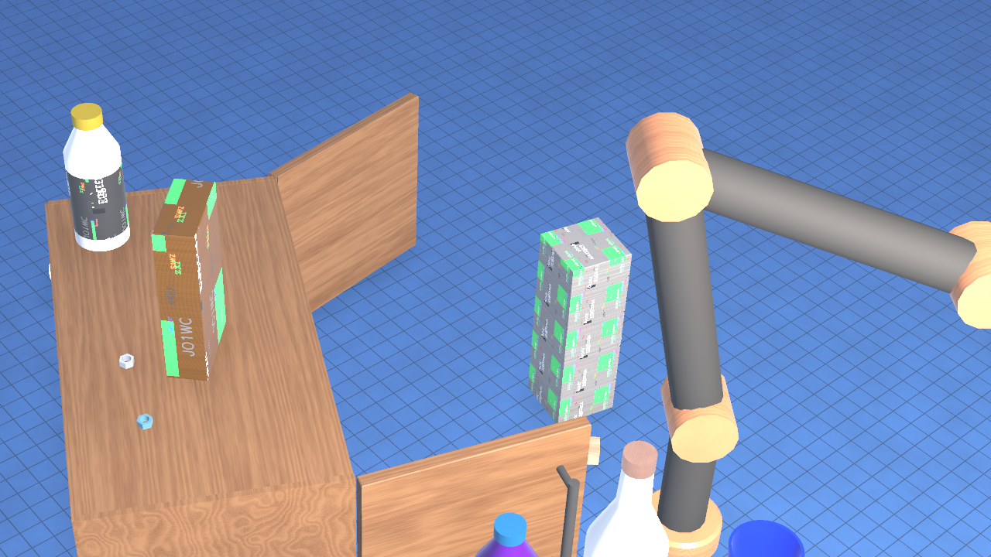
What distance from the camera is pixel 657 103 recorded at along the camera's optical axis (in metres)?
2.40

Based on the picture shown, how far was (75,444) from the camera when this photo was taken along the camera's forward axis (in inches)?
59.33

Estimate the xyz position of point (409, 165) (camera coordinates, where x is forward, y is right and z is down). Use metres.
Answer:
(2.021, -0.105, -0.137)

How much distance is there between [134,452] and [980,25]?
1652 millimetres

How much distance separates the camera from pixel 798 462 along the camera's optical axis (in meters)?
1.85

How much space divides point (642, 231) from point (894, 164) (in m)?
0.40

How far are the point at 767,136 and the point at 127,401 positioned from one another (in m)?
1.12

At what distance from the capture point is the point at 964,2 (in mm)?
2661

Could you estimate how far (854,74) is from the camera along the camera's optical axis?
8.137 feet

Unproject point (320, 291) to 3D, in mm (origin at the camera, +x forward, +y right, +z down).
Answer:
(1997, -211, 15)

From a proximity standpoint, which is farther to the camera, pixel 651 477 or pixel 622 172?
pixel 622 172

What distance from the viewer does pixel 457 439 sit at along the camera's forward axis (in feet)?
6.09

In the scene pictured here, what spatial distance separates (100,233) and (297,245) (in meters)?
0.28

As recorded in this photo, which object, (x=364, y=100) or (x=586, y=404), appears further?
(x=364, y=100)

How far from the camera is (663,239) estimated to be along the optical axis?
146.9 cm

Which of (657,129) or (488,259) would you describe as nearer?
(657,129)

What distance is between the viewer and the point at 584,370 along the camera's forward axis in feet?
6.04
